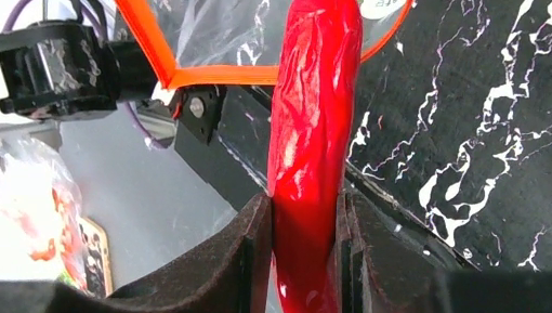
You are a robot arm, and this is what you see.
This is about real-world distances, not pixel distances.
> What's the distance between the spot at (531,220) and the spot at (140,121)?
45.2 cm
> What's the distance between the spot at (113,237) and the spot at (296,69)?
65.1 cm
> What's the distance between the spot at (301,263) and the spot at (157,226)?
50.0 cm
